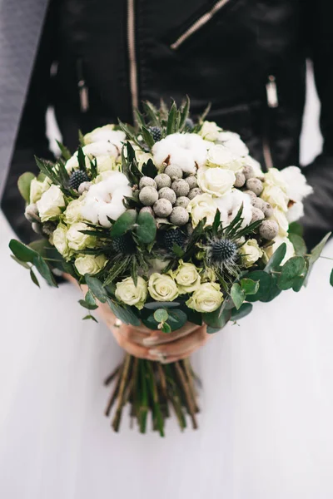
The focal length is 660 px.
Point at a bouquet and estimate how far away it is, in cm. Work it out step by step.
Pixel: (165, 239)
Edges: (142, 104), (195, 426)
Size in pixels = sqrt((195 - 142)^2 + (426 - 104)^2) = 326 px
Physical size: about 36.8 cm
Distance = focal length * physical size / size in pixels = 660 * 36.8 / 326 = 74.5 cm
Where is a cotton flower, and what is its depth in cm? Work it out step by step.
Pixel: (106, 199)
Edges: (89, 221), (124, 175)
Size in pixels = sqrt((124 - 89)^2 + (221 - 175)^2) = 58 px
Physical size: about 6.3 cm
Distance = focal length * physical size / size in pixels = 660 * 6.3 / 58 = 71.7 cm
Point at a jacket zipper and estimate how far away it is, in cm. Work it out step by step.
Pixel: (270, 106)
Edges: (266, 169), (272, 75)
Size in pixels = sqrt((272 - 266)^2 + (169 - 75)^2) = 94 px
Physical size: about 14.6 cm
Distance = focal length * physical size / size in pixels = 660 * 14.6 / 94 = 102.5 cm
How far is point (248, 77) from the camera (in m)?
1.003
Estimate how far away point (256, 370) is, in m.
0.937
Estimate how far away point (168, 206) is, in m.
0.703
